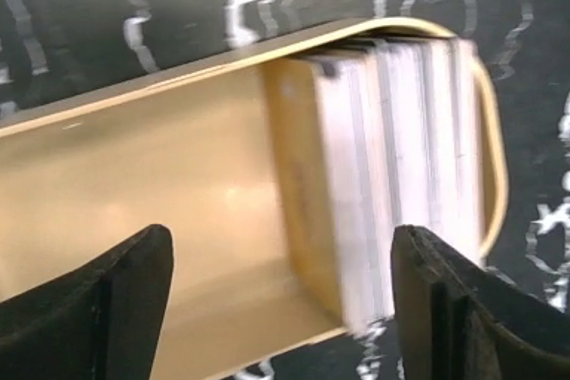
Projected onto the approach axis, the distance from the fingertips to the shallow tan tray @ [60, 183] comes to 0.049 meters.
To be in line with the shallow tan tray, the fingertips should slide 0.082 meters to the left.
